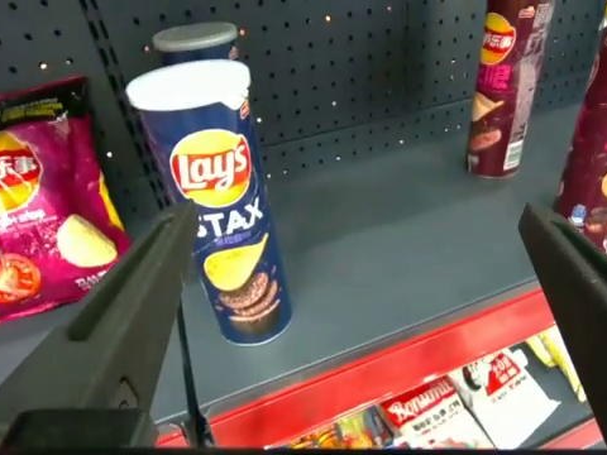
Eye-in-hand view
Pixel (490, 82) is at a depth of forty-four centimetres.
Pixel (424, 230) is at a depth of forty-two centimetres.
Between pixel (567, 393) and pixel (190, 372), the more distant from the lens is pixel (567, 393).
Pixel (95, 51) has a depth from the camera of forty-three centimetres.
